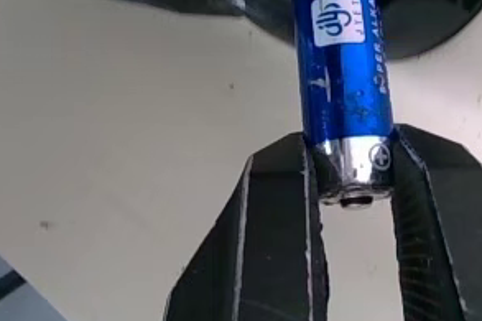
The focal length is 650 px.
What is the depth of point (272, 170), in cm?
8.5
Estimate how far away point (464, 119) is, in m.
0.130
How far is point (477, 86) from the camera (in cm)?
12.9
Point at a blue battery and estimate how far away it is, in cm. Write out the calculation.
Location: (346, 50)
Edge pixels: (298, 54), (381, 46)
Apparent size = sqrt((381 - 298)^2 + (54 - 46)^2) = 83 px
Physical size: about 1.3 cm
Distance from the camera = focal length * physical size / apparent size = 650 * 1.3 / 83 = 10.2 cm
